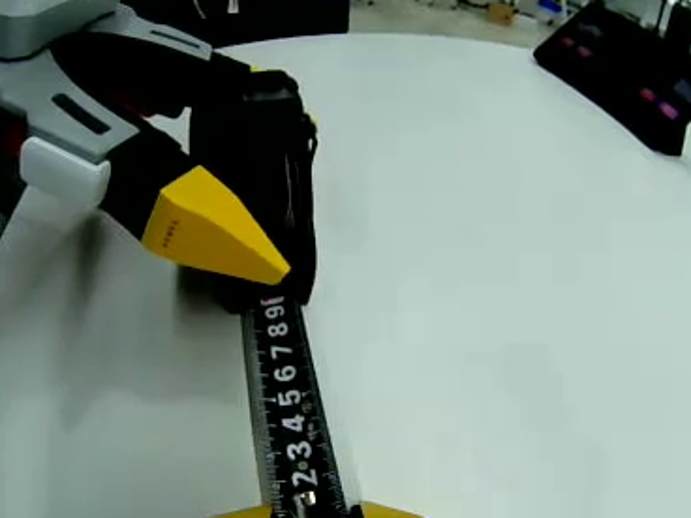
Ranking point <352, 201> and point <59, 89> by depth, the farther comes out as point <352, 201>.
Point <46, 81> is at a depth of 0.110 m.
Between point <252, 261> and point <314, 502>, the one closer to the camera is point <314, 502>.
The distance between the camera and point <382, 391> comes out to 0.152 m.
Along the camera's viewing axis, point <536, 143> is 0.288 m out.
